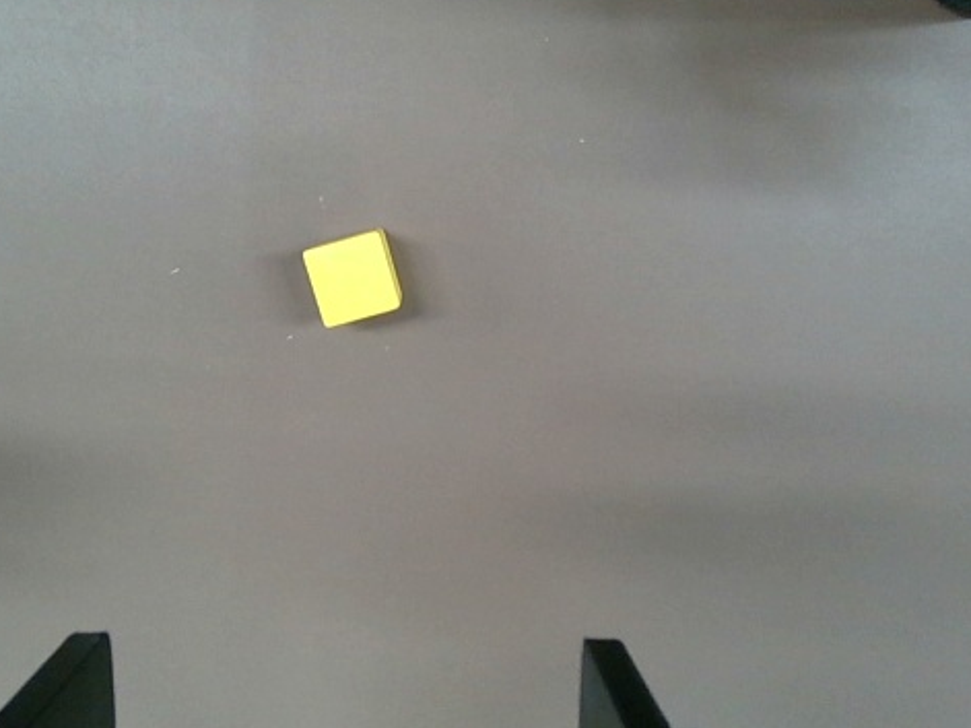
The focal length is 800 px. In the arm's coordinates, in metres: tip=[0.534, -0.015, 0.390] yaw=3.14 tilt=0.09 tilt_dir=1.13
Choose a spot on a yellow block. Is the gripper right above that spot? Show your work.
Yellow block: at (353, 277)
Spot straight below the gripper: (406, 344)
Gap right in the picture ≈ -0.030 m
Gap up in the picture ≈ 0.050 m
Picture right, in the arm's axes = (cos(yaw), sin(yaw)) = (cos(3.14), sin(3.14)) = (-1.000, 0.002)
Picture up, in the arm's axes = (-sin(yaw), cos(yaw)) = (-0.002, -1.000)
Move = gap right · picture right + gap up · picture up = -0.030 · (-1.000, 0.002) + 0.050 · (-0.002, -1.000) = (0.030, -0.050) m
Goal = tip + move = (0.534, -0.015) + (0.030, -0.050) = (0.564, -0.065) m
Length of the move = √(0.030² + (-0.050)²) = 0.058 m
Lined up (within 0.02 m)? 0.058 ≥ 0.02, so no
